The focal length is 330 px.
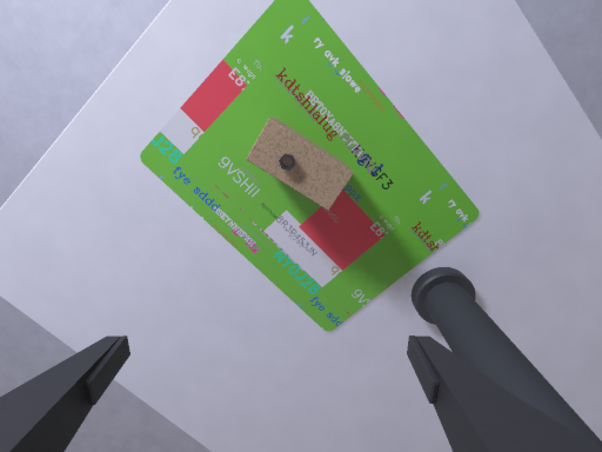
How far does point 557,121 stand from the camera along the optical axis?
0.43 m

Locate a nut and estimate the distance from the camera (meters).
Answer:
[281,161], 0.359 meters

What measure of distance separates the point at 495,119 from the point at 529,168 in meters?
0.09

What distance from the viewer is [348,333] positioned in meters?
0.54

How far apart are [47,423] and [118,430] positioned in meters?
1.94

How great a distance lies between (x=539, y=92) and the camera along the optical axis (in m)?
0.42

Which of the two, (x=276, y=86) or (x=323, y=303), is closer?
(x=276, y=86)

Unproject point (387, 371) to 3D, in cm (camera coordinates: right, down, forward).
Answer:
(14.7, 24.6, 56.1)

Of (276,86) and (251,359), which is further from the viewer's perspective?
(251,359)

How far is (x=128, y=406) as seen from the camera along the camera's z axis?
1530 mm

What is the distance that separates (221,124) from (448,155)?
306 mm

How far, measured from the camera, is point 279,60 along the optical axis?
0.41 m

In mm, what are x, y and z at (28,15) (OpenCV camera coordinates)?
(-847, -653, 1030)

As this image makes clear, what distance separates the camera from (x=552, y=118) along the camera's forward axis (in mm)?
429

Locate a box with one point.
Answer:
(307, 166)

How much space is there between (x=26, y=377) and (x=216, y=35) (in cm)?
180.5

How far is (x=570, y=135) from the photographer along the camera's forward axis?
43.6 cm

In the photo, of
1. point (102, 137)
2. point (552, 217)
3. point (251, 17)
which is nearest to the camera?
point (251, 17)

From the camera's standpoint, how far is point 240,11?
39.4 centimetres
